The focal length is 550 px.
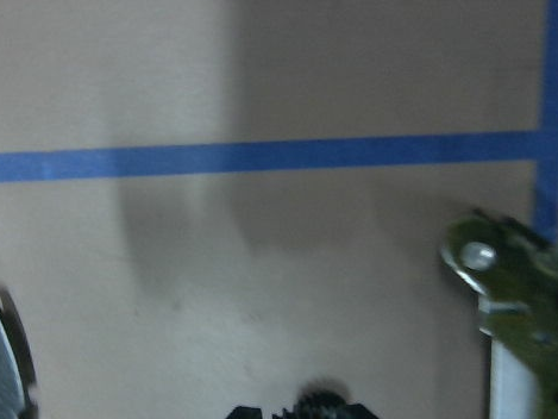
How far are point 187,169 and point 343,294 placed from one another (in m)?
0.07

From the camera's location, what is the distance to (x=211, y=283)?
0.20 metres

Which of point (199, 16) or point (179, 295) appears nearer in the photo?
point (199, 16)

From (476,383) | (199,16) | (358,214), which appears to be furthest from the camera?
(476,383)

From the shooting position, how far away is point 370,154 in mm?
188

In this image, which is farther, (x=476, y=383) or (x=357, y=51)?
(x=476, y=383)

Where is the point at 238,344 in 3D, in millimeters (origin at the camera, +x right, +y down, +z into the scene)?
(-15, 51, 205)

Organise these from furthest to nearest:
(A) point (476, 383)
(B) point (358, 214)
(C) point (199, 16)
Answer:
(A) point (476, 383)
(B) point (358, 214)
(C) point (199, 16)

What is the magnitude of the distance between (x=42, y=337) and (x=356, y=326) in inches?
4.60

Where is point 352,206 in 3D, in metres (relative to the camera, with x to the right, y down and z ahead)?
(0.025, -0.001, 0.193)

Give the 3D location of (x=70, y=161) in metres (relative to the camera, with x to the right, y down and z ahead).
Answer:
(-0.069, -0.016, 0.182)

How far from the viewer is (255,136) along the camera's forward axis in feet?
0.60

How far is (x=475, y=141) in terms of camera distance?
189 mm

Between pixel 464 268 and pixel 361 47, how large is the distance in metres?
0.08

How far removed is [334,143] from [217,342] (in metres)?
0.09

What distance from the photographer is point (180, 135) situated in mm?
182

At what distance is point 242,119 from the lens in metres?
0.18

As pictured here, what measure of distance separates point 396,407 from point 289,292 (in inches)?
2.61

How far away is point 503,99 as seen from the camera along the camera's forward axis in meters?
0.19

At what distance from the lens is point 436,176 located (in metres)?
0.19

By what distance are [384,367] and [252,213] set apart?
80mm

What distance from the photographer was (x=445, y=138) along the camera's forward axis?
0.19m

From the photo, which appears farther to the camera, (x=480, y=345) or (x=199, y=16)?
(x=480, y=345)
